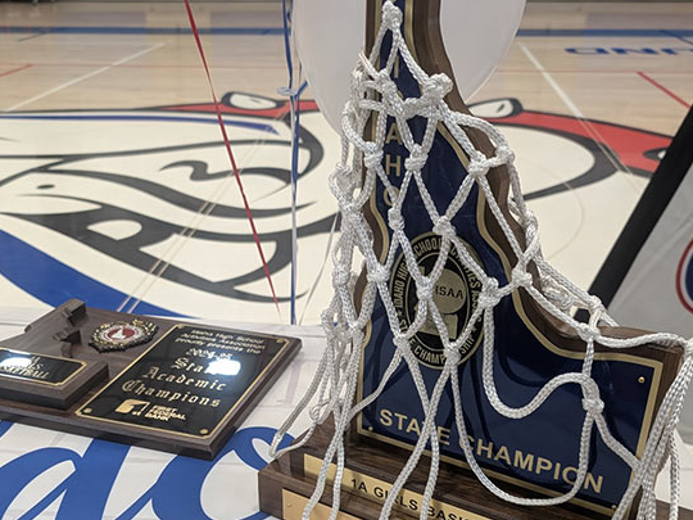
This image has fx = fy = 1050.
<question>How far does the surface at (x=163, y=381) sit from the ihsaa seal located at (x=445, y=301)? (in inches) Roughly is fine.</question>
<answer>about 12 inches</answer>
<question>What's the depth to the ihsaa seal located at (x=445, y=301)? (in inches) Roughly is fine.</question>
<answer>about 27 inches</answer>
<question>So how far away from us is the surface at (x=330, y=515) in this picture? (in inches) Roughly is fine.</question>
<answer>about 29 inches</answer>
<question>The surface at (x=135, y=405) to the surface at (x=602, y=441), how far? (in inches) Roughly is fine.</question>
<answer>about 16 inches</answer>
